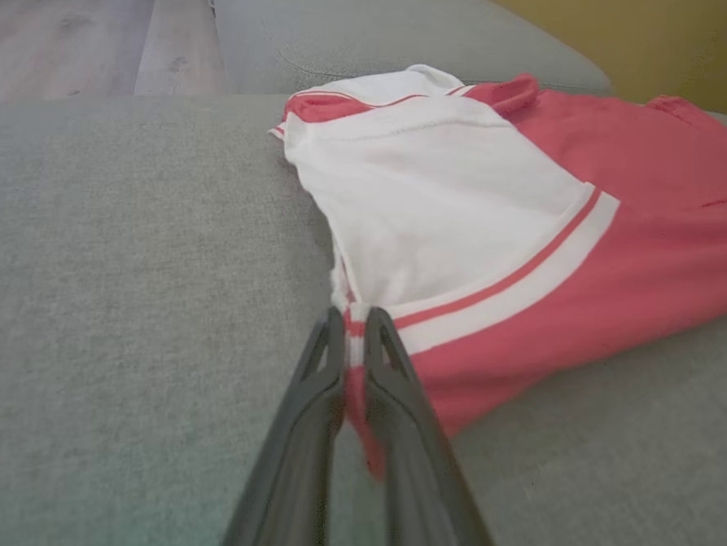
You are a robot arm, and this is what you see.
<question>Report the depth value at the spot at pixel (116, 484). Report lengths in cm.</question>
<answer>About 9.8cm from the camera.</answer>
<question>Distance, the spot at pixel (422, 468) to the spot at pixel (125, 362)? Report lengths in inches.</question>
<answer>Just about 4.0in.</answer>
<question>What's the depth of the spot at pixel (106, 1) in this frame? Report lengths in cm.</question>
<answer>Maybe 165.2cm.</answer>
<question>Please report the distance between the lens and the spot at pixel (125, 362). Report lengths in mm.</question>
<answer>I'd estimate 120mm.</answer>
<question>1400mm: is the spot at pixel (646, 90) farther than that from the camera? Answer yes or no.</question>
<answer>no</answer>
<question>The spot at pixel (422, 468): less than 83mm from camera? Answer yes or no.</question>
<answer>yes</answer>
